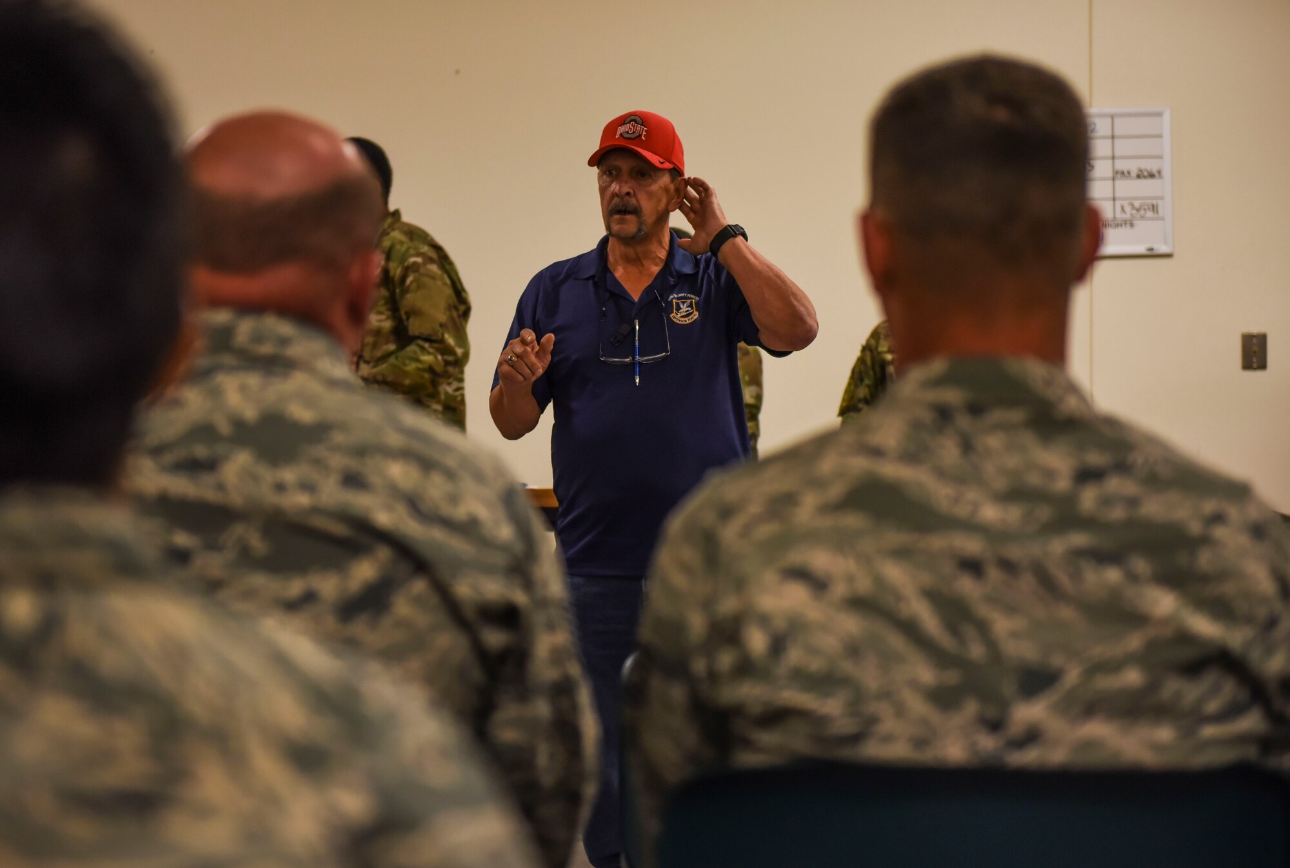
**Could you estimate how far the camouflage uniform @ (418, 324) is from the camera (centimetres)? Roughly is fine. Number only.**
391

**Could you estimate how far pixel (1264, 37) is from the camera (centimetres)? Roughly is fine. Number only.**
544

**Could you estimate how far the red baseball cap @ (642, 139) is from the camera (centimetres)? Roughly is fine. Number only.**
375

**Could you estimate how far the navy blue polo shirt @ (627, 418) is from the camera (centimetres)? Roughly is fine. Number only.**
356

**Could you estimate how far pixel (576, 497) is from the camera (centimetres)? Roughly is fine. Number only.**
361

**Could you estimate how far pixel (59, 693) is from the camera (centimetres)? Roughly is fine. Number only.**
170

